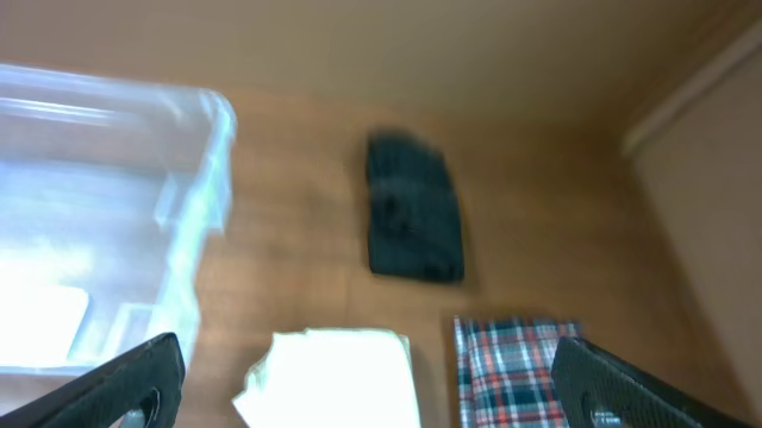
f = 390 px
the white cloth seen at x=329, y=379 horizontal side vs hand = left
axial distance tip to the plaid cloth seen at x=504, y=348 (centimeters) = 23.4
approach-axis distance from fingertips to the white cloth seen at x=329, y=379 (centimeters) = 17.1
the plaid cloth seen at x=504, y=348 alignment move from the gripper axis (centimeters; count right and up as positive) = (+13.0, -22.4)
